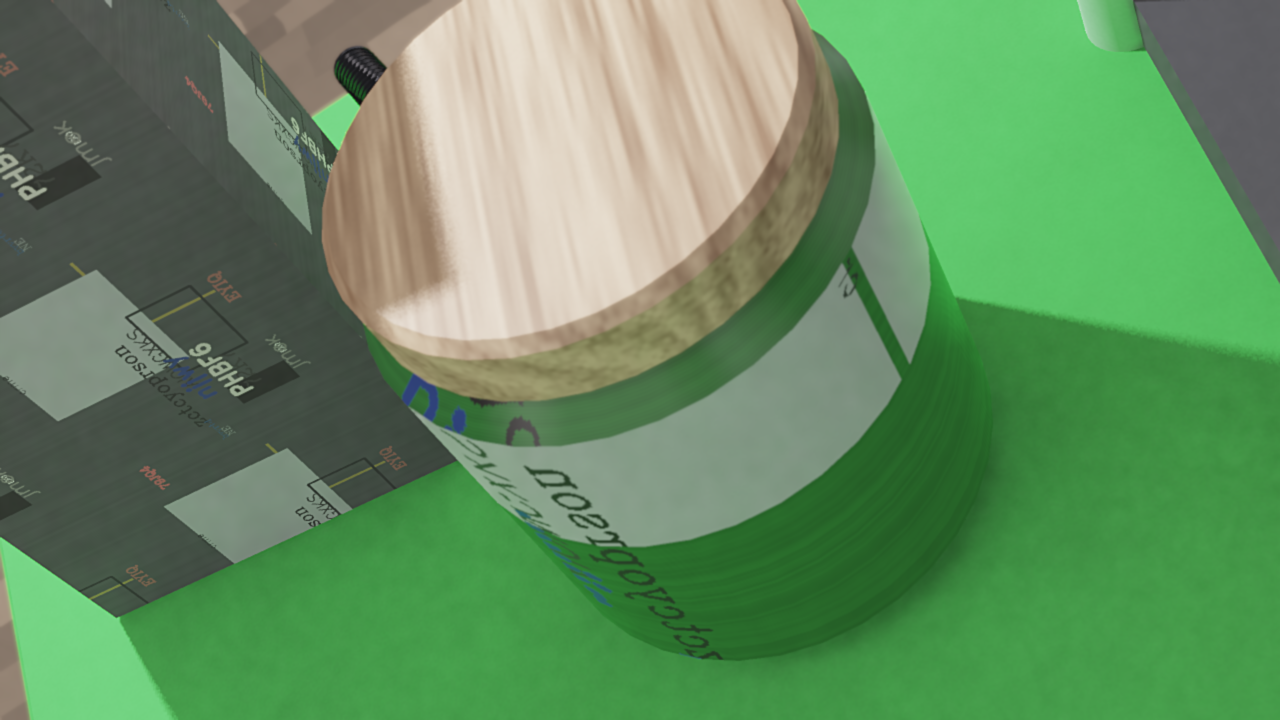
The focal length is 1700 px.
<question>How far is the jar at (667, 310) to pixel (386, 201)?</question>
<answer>54 mm</answer>
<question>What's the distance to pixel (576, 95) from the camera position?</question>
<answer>256 mm</answer>
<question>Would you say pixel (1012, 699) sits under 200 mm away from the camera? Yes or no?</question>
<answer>no</answer>
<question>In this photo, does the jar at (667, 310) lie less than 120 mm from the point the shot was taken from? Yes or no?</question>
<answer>no</answer>
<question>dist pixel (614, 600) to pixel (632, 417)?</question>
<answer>63 mm</answer>
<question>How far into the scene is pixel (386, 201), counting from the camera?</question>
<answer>260 mm</answer>
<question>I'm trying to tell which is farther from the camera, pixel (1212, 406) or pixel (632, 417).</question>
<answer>pixel (1212, 406)</answer>
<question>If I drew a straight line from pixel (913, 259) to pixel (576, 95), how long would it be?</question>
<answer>59 mm</answer>
